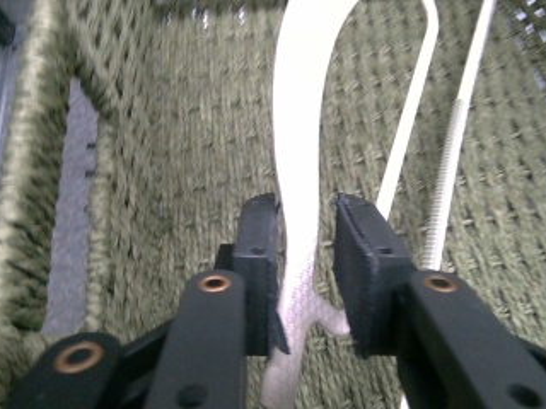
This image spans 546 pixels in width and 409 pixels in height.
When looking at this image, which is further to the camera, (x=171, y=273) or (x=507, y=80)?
(x=507, y=80)

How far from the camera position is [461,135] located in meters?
0.221

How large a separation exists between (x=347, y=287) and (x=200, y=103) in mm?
172

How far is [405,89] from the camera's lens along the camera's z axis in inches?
9.16

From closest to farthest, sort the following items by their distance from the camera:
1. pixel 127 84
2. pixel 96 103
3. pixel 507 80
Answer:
pixel 96 103 → pixel 127 84 → pixel 507 80

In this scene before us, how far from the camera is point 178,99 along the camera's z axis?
0.229m

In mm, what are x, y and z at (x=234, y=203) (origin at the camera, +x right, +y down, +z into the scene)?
(-21, 0, 201)

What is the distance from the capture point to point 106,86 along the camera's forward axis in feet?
0.436

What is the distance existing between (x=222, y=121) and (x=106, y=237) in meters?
0.117

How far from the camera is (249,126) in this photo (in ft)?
0.721

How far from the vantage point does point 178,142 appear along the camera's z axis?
0.218 meters

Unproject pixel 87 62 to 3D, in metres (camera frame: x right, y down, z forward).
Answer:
(-0.060, -0.047, 0.119)

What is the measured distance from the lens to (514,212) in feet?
0.664

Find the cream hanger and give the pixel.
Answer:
(299, 128)

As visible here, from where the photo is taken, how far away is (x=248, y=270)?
7.7 centimetres

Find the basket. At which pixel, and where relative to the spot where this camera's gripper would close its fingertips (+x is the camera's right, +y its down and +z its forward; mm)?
(212, 147), offset (-43, -41, 102)

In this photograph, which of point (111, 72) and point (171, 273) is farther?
point (171, 273)

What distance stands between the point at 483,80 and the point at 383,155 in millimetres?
91

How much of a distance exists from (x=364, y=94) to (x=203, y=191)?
0.116 metres
